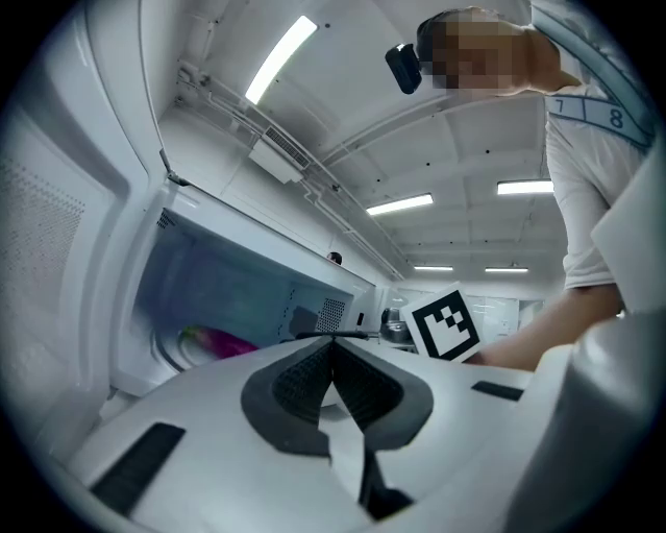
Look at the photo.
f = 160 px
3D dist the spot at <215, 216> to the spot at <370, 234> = 4.60 metres
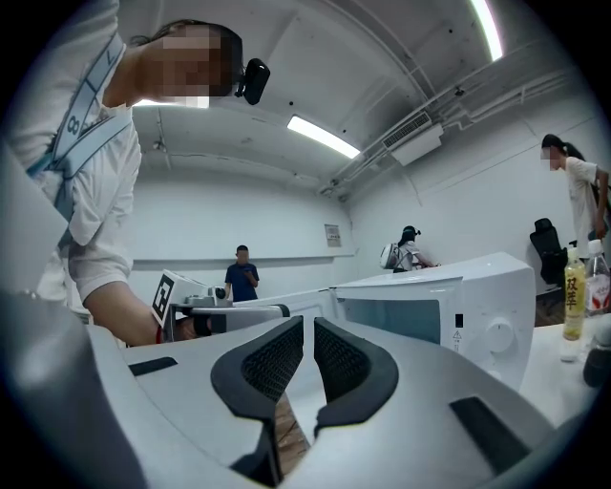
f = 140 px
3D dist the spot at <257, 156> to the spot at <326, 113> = 1.37 metres
